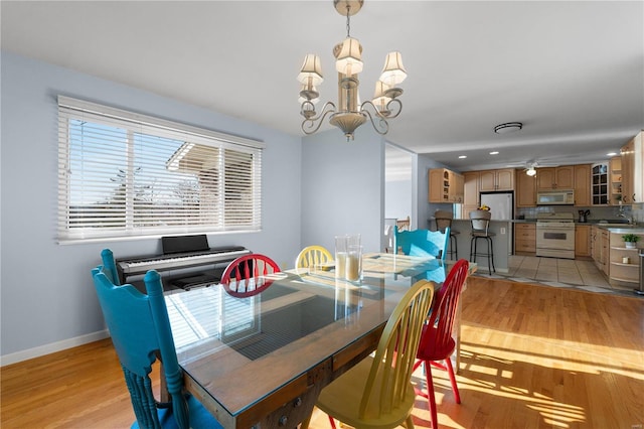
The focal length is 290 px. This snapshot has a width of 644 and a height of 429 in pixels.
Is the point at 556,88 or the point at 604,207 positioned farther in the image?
the point at 604,207

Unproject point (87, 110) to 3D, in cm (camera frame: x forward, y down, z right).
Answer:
(243, -89, -200)

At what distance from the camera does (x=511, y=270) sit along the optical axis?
5480 mm

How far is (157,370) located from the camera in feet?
7.02

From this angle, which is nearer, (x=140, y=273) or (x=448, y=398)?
(x=448, y=398)

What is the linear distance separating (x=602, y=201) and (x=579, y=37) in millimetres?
6551

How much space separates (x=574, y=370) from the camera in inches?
83.0

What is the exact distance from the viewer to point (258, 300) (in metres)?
1.39

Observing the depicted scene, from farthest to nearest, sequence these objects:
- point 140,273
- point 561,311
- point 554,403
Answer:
point 561,311 > point 140,273 > point 554,403

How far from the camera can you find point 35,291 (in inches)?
88.2

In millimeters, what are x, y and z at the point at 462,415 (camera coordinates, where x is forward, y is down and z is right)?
(1648, 1157, 809)

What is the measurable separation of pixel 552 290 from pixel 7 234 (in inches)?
240

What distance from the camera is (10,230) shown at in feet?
7.02

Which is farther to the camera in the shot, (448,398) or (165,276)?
(165,276)

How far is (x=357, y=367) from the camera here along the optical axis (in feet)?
4.45

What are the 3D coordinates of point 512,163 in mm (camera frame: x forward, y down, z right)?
(6934, -1232, 4622)

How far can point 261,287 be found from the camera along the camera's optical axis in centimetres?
163

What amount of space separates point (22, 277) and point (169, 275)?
995mm

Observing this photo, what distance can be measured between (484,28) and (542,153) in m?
5.13

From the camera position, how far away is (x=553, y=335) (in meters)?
2.67

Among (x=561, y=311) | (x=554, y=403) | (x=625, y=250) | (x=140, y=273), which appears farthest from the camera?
(x=625, y=250)

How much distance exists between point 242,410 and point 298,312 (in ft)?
1.93

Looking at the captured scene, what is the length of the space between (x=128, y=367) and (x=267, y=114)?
307cm
